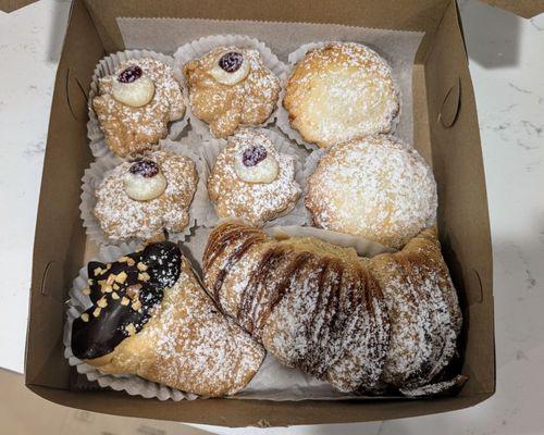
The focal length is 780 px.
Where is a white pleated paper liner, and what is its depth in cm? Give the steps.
Position in the image: (90, 370)
Edges: (81, 269), (134, 395)
Size in the image = √((134 − 81)² + (395 − 269)²) = 137 px
Actual size ≈ 8.1 cm
Distance = focal length × actual size / size in the image = 780 × 8.1 / 137 = 46.1 cm
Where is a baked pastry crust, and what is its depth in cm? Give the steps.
Position in the image: (338, 306)
Edges: (204, 266), (456, 338)
Size in the image = √((456 − 204)² + (338 − 266)²) = 262 px
Actual size ≈ 14.8 cm
Distance = focal length × actual size / size in the image = 780 × 14.8 / 262 = 44.1 cm
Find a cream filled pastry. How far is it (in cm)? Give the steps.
Position in the image: (341, 94)
Edges: (283, 102), (396, 87)
Size in the image = √((396 − 283)² + (102 − 87)²) = 114 px
Actual size ≈ 7.4 cm
Distance = focal length × actual size / size in the image = 780 × 7.4 / 114 = 50.6 cm
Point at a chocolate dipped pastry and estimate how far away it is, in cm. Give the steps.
Position in the image: (162, 326)
Edges: (88, 287), (254, 374)
Size in the image = √((254 − 88)² + (374 − 287)²) = 187 px
Actual size ≈ 10.9 cm
Distance = focal length × actual size / size in the image = 780 × 10.9 / 187 = 45.5 cm
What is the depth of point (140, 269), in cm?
45.9
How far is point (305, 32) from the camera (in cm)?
52.7
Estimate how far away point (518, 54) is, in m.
0.556
